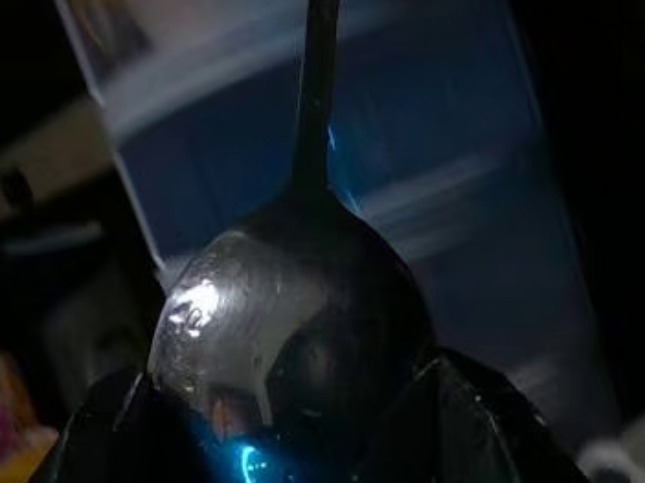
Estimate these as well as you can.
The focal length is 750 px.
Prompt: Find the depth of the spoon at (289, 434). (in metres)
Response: 0.094 m.

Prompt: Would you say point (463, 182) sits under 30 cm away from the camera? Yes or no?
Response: No.

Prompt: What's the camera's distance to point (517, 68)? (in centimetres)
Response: 39.2 cm.

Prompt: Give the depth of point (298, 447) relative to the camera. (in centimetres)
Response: 9.3 cm.

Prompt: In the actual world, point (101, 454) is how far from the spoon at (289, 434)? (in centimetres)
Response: 2.5 cm.

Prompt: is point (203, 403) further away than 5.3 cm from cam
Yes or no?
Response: Yes.

